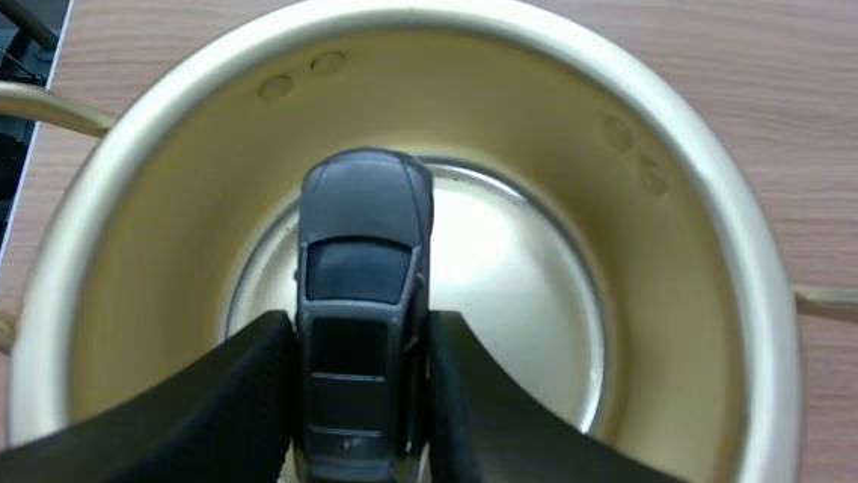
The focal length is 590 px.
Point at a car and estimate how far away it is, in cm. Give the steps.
Pixel: (365, 243)
Opposite edges: (296, 320), (425, 323)
Apparent size = √((425 - 296)² + (323 - 320)²) = 129 px
Real size ≈ 2.3 cm
Distance from the camera = focal length · real size / apparent size = 590 · 2.3 / 129 = 10.5 cm
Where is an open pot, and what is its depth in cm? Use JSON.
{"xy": [703, 275], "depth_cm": 13.2}
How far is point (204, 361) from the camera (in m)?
0.09
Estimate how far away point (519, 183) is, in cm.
19.3
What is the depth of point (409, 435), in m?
0.11
